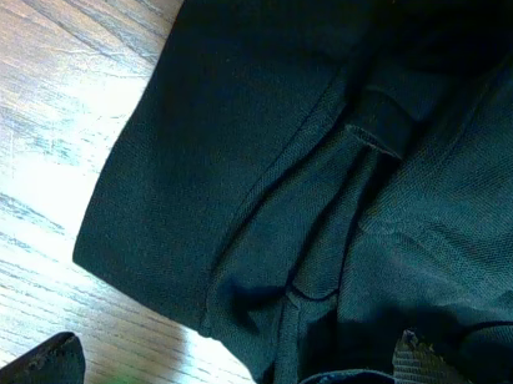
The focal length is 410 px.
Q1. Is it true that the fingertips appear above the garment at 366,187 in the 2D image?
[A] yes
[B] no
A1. B

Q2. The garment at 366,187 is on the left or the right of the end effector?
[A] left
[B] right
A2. B

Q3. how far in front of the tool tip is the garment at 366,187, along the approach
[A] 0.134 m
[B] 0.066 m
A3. B

